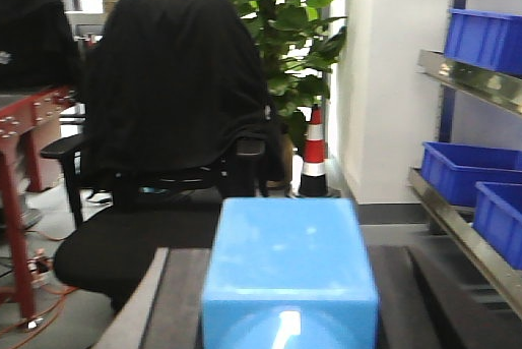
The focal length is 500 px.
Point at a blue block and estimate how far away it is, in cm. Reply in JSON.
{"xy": [289, 297], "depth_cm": 7.8}
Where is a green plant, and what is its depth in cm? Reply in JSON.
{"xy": [284, 11], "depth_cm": 241.4}
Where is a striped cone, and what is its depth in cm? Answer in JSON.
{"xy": [315, 149], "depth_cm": 268.4}
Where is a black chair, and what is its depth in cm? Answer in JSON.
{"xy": [174, 93], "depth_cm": 163.3}
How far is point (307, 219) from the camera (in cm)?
9.9
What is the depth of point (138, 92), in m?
1.623
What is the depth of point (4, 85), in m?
1.922
